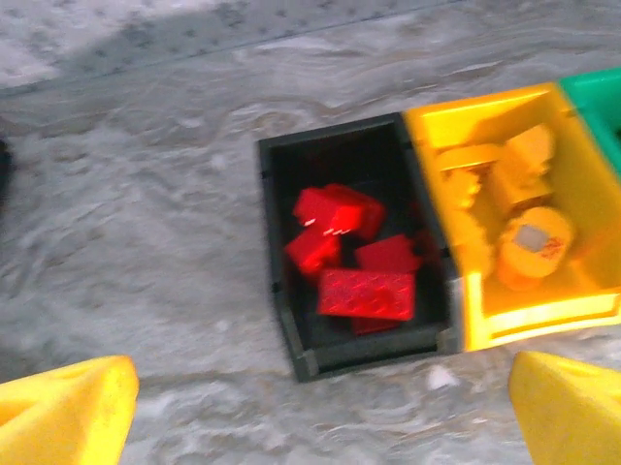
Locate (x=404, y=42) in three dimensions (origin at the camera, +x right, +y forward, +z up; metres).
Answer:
(0.105, 0.445, 0.225)

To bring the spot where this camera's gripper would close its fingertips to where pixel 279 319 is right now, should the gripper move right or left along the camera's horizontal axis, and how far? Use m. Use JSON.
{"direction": "left", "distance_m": 0.024}

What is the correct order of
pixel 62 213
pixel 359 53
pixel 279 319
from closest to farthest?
pixel 279 319 → pixel 62 213 → pixel 359 53

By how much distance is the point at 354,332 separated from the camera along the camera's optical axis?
11.15 inches

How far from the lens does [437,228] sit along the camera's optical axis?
0.25m

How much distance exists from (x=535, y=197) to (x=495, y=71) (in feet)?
0.60

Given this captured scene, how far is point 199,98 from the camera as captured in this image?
1.447 feet

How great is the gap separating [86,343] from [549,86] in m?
0.44

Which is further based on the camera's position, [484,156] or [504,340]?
[484,156]

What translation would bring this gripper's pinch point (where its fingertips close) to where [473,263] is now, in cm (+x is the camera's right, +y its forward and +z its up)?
(9.8, 14.5, 1.6)

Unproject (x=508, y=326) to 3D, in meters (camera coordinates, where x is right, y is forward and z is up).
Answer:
(0.132, 0.259, -0.064)

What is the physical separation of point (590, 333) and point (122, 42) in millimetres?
574

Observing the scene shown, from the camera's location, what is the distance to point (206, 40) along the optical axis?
1.574 ft

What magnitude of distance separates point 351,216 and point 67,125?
380 millimetres

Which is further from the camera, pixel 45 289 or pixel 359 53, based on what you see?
pixel 359 53

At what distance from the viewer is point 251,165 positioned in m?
0.39

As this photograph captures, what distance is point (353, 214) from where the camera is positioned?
27.6 centimetres

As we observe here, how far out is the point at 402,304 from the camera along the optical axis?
0.26m

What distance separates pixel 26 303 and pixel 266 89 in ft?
1.07

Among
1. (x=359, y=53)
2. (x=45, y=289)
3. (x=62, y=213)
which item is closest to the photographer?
(x=45, y=289)

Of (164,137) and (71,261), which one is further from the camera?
(164,137)

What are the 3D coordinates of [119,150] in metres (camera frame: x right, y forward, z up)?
(-0.217, 0.420, 0.092)

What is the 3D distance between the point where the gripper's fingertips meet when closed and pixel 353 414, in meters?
0.21

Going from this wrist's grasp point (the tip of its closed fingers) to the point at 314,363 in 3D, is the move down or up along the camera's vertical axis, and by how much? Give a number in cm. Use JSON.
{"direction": "down", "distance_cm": 5.5}

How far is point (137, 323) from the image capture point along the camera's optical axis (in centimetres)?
33.1

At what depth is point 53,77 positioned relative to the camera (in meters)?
0.49

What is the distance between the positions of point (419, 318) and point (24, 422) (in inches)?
10.80
